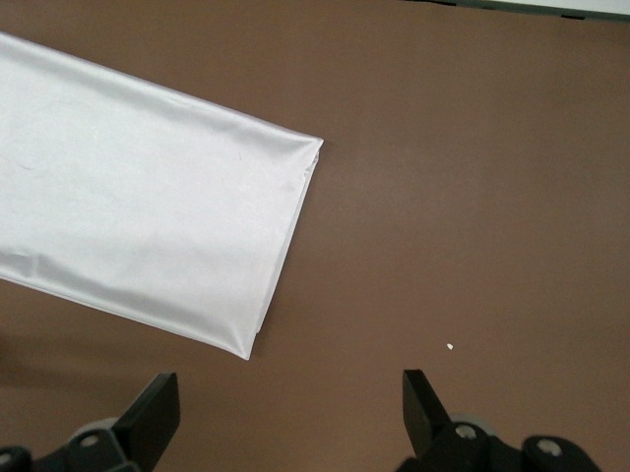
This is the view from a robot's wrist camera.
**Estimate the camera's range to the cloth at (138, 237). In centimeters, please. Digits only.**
57.1

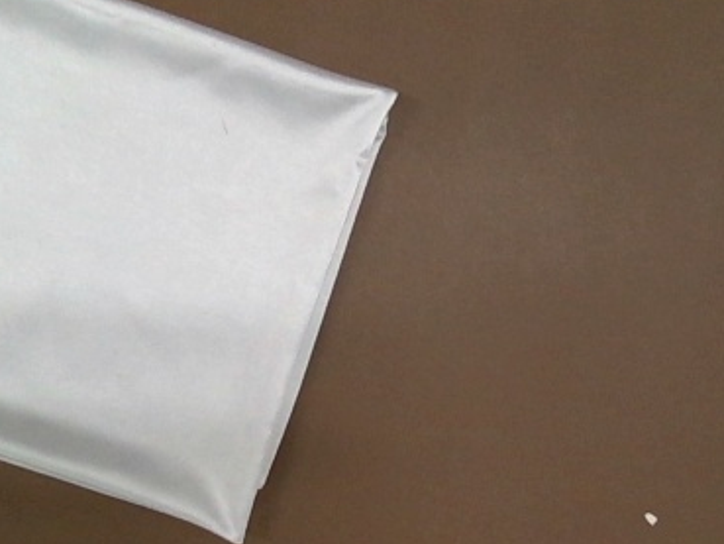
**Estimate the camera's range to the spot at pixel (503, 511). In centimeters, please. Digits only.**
56.9

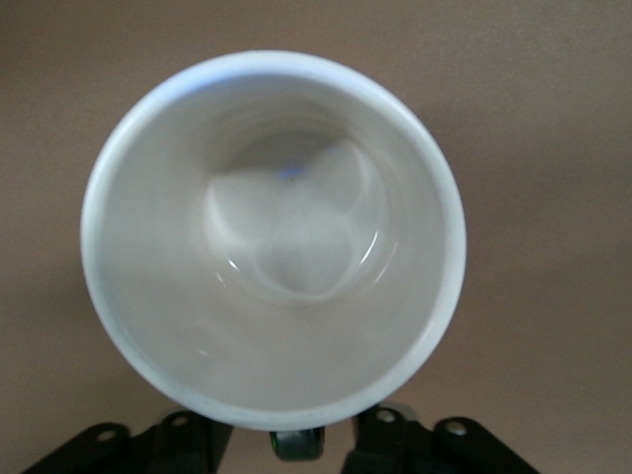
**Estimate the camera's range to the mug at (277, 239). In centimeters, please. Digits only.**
17.6

